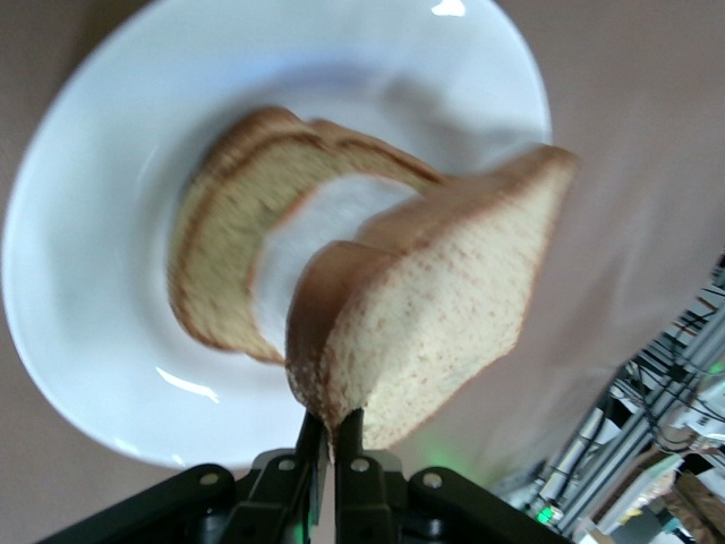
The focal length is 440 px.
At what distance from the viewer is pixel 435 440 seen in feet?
1.331

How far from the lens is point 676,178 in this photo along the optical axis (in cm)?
34.7

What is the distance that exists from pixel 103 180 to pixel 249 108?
49 millimetres

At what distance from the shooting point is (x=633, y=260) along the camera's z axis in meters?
0.390

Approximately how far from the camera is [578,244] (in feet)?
1.060

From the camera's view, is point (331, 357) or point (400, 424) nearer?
point (331, 357)

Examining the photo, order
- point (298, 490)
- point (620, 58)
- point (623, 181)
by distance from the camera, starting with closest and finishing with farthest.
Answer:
point (298, 490), point (620, 58), point (623, 181)

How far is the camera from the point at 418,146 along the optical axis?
18.8 centimetres

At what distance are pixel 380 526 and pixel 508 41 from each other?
0.521 feet

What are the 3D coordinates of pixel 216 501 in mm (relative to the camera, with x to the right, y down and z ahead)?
(-36, 55, 105)

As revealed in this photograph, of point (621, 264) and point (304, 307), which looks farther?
point (621, 264)

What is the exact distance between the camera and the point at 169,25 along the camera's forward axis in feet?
0.344

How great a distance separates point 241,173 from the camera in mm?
141

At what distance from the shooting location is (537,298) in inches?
13.47

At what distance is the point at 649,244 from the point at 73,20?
433 mm

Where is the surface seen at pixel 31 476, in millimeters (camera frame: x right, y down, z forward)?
(-147, 89, 192)

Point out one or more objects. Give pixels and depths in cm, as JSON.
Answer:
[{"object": "egg slice", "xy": [292, 256], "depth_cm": 14.5}, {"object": "plate", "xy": [91, 285], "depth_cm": 13.4}]

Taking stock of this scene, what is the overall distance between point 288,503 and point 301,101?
12.2cm
